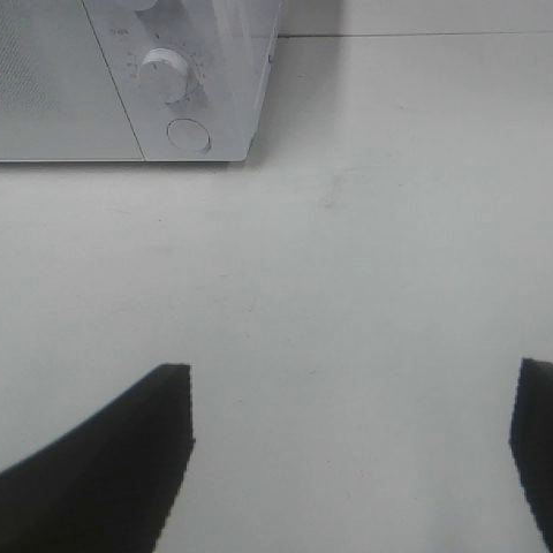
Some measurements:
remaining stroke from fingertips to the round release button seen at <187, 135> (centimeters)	41
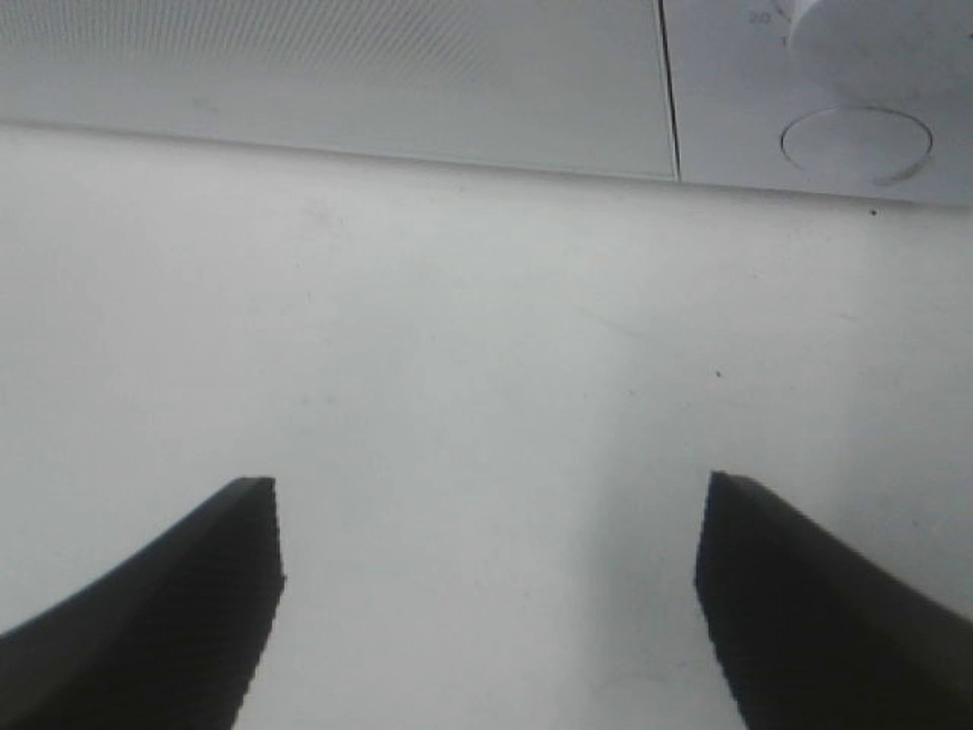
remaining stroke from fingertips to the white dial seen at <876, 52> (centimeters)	5
